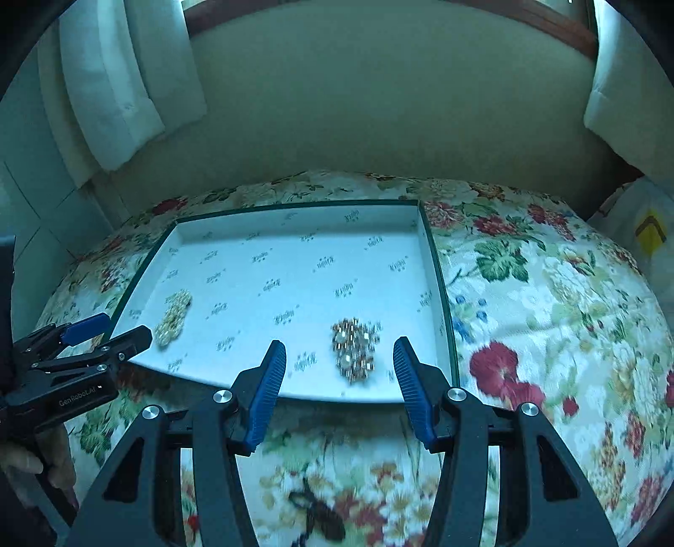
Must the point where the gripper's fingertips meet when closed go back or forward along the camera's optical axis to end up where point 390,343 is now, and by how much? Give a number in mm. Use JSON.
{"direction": "forward", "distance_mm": 70}

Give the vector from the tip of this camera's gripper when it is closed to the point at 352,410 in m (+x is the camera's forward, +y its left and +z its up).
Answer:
(0.039, -0.008, -0.056)

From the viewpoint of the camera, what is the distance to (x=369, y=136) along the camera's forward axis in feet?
1.42

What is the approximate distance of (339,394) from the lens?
17.6 cm

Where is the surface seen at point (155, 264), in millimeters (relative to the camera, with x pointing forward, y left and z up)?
(273, 240, 21)

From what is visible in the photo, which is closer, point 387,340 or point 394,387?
point 394,387

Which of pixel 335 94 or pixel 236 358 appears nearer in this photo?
pixel 236 358

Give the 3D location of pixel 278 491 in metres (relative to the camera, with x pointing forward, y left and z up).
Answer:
(0.130, 0.043, -0.145)

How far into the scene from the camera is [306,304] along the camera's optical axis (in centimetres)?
23.3

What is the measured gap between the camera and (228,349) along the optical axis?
0.21 metres

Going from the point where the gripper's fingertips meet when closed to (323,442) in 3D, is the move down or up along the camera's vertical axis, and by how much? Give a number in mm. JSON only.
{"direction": "down", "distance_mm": 76}

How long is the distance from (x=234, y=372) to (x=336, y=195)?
271 mm

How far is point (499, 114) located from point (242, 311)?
542 mm

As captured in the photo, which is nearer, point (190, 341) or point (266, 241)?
point (190, 341)

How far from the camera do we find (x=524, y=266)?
9.34 inches

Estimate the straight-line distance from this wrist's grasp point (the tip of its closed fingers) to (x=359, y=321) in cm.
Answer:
8.8

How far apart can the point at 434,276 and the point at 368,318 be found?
6.7 cm

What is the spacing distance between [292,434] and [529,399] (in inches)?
7.33

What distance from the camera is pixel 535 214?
328 mm

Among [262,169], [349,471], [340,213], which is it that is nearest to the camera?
[349,471]

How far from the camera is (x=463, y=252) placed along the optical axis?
0.26 metres

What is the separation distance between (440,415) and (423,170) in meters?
0.50

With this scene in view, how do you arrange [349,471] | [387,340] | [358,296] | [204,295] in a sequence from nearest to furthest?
[349,471], [387,340], [358,296], [204,295]

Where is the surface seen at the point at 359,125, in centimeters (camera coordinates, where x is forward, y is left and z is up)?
(41.7, -3.5, 29.1)

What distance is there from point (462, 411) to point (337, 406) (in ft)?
0.41

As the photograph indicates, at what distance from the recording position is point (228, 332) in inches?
8.64

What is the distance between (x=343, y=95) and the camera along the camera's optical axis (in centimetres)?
37.4
